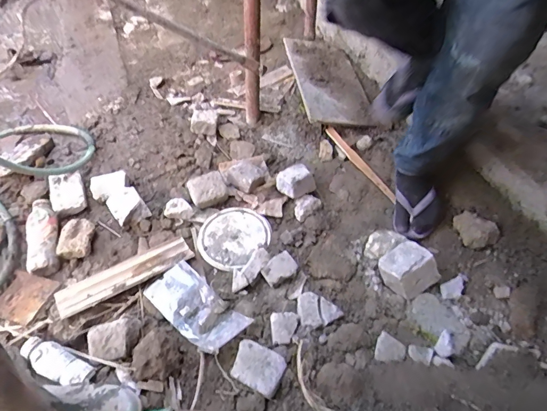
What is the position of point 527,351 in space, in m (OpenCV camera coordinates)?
(0.488, 0.280, 0.738)

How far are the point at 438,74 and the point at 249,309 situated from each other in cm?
58.1

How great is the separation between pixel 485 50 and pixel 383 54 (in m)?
0.616

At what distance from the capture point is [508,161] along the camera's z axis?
0.884 metres

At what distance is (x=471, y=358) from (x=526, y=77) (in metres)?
0.796

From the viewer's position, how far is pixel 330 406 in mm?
683

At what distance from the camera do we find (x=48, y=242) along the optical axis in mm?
877

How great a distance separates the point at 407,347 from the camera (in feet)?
2.443

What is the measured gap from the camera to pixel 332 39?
1.451 m

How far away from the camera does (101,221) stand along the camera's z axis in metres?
0.955

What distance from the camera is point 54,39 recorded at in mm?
1641

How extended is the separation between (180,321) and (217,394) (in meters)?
0.159

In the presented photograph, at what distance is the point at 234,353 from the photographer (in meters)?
0.756

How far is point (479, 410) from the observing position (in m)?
0.656

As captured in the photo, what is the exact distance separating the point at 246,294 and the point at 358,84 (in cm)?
81.5

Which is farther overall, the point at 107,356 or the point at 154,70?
the point at 154,70

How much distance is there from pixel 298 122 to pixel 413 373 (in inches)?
30.94

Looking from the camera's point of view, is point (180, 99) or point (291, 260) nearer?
point (291, 260)

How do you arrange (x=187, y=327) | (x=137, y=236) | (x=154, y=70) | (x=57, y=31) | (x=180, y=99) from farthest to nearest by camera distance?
(x=57, y=31) > (x=154, y=70) > (x=180, y=99) > (x=137, y=236) > (x=187, y=327)

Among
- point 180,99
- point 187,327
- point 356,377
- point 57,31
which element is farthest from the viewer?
point 57,31

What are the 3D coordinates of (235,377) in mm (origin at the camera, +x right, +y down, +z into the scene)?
(-71, 322, 717)

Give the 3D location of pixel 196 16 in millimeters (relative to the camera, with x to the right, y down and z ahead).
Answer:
(-353, -867, 1762)
